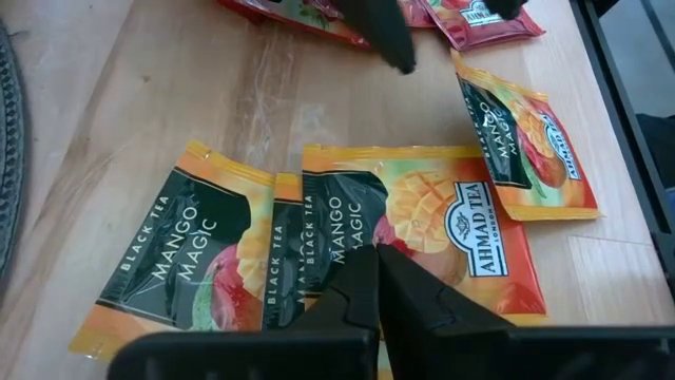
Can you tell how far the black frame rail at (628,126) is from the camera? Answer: ~17.7 cm
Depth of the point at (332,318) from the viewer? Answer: ~6.1 cm
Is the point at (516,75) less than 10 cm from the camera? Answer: No
